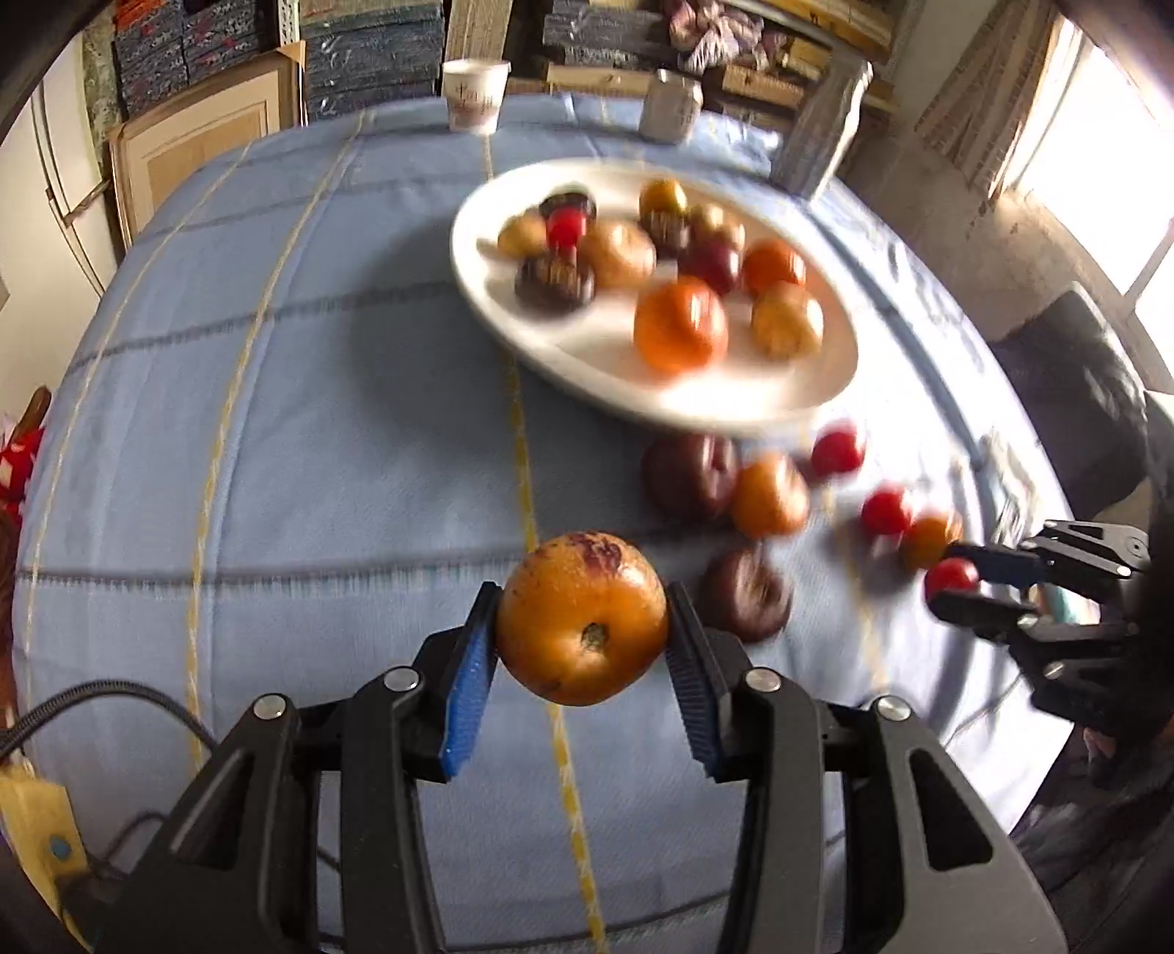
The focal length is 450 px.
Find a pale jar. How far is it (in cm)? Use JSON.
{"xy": [670, 105], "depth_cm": 37.2}
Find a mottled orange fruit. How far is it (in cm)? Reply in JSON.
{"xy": [582, 621], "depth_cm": 9.9}
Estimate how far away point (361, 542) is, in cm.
17.0
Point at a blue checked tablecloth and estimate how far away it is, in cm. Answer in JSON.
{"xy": [294, 441], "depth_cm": 18.4}
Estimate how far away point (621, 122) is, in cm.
44.4
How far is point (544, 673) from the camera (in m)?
0.098
